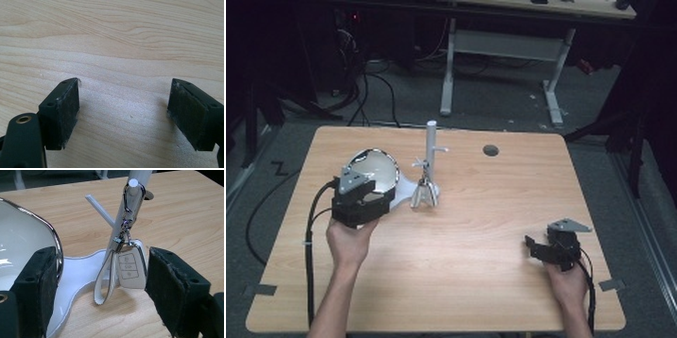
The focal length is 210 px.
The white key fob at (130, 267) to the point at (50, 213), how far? around 205 millimeters
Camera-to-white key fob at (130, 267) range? around 252 millimeters
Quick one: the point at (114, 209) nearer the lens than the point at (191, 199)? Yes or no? yes
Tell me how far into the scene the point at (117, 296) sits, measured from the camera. around 283 millimeters
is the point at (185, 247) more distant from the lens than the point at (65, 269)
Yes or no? yes
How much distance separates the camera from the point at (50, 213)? around 374 millimeters
